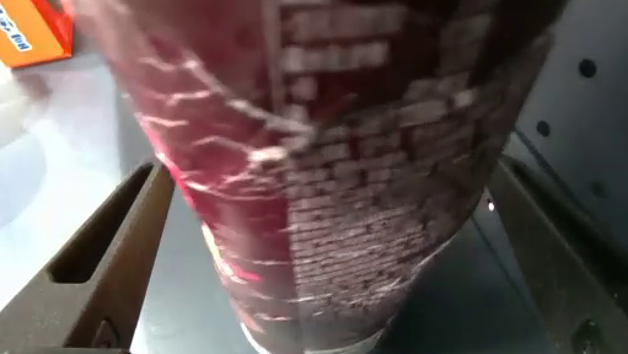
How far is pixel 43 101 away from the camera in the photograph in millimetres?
244

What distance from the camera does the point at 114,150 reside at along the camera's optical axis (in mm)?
222

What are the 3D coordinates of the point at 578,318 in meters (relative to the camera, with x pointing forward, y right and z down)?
(0.081, 0.053, 0.028)

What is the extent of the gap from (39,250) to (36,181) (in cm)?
4.4

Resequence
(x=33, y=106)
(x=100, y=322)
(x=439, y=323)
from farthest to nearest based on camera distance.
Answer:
(x=33, y=106)
(x=439, y=323)
(x=100, y=322)

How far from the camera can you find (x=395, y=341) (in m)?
0.164

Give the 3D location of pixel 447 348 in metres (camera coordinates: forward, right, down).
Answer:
(0.162, 0.054, 0.069)

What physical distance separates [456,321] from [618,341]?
0.102 metres

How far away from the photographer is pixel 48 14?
241 mm

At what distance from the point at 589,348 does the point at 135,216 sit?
0.097 metres

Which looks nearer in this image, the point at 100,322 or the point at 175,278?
the point at 100,322

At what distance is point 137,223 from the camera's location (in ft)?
0.298

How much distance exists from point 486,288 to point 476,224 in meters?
0.030

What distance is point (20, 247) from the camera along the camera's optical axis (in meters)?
0.188

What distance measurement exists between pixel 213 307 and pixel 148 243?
8.4 centimetres

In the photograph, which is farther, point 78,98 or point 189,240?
point 78,98

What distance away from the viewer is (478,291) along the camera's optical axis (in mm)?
173

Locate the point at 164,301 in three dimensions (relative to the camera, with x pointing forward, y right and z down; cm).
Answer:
(17.3, -6.5, 5.4)

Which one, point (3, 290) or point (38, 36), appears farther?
point (38, 36)

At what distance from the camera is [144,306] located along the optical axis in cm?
17.2

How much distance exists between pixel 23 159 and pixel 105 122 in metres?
0.047

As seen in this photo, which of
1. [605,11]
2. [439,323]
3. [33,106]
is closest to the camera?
[605,11]

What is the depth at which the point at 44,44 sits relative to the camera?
24.8cm
